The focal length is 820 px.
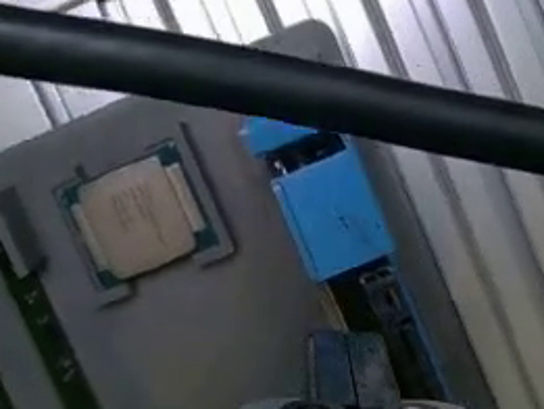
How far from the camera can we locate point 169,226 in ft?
1.090

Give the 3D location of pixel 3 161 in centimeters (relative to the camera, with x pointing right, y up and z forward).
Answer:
(-11.2, 1.8, 34.4)

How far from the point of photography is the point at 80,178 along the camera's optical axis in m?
0.334

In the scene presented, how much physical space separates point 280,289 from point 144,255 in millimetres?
58

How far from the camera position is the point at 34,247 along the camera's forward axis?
1.114ft

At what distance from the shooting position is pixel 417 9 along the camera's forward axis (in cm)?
33.4

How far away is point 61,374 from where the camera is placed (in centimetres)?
34.3

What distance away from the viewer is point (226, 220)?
1.120 feet

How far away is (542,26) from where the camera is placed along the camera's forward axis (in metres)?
0.333

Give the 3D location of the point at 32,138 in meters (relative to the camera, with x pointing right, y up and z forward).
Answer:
(-0.100, 0.028, 0.343)

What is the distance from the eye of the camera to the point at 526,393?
1.186ft

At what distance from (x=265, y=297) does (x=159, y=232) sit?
0.175 ft

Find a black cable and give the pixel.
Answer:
(244,69)

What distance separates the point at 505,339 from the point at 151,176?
0.167 metres
